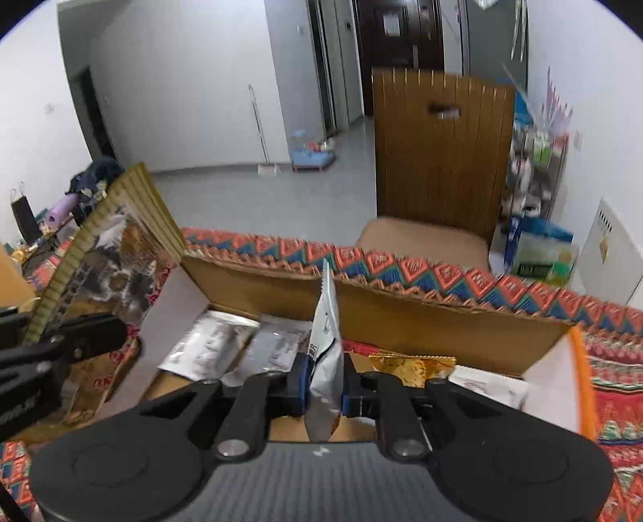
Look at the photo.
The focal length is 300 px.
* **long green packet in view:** No.
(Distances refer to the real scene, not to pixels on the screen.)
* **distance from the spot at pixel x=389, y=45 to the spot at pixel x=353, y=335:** 440.9 cm.
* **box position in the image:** x=402, y=317
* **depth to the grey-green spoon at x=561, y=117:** Grey-green spoon not found.
